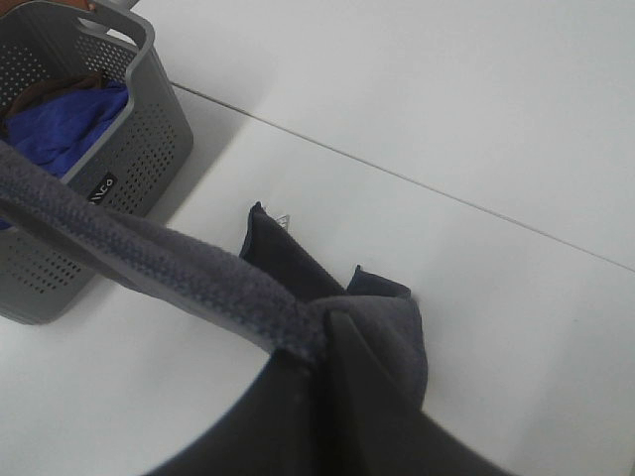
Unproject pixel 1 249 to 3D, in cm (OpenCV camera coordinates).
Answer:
(-28.9, 2.6, 45.8)

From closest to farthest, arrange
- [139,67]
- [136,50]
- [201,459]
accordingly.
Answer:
[201,459]
[139,67]
[136,50]

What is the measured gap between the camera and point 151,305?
1.966 ft

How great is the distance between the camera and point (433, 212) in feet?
2.04

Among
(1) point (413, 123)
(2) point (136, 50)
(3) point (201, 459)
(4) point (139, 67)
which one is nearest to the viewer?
(3) point (201, 459)

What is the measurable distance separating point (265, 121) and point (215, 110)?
0.08 metres

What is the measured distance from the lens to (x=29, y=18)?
1.951 ft

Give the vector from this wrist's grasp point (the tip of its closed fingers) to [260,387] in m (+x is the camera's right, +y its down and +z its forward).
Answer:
(-0.010, -0.003, -0.037)

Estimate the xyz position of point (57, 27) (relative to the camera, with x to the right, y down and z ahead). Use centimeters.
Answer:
(-31.0, -23.1, 59.7)

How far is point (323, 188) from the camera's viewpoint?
653 mm

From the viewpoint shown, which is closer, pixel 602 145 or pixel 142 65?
pixel 142 65

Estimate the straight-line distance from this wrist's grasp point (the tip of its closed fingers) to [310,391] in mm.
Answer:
34

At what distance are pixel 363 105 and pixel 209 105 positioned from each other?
0.23 metres

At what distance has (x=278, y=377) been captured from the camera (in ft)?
0.28

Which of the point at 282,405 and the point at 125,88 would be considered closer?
the point at 282,405

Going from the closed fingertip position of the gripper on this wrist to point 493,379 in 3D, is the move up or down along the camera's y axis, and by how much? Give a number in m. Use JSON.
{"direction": "down", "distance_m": 0.135}

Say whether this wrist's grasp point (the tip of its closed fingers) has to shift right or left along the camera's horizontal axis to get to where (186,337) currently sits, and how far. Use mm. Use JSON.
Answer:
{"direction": "left", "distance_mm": 153}

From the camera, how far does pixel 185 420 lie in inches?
21.03

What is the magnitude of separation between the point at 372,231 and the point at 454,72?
0.28m

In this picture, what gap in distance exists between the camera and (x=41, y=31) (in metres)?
0.61

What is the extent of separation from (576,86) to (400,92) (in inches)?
9.39

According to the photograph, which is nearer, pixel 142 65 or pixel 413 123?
pixel 142 65

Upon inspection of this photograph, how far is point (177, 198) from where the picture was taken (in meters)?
0.67

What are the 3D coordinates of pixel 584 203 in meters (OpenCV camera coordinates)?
(0.323, -0.021, 0.607)

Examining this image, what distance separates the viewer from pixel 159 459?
519mm

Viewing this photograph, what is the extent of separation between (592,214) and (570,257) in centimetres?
6.5

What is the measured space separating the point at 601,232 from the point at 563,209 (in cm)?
4.9
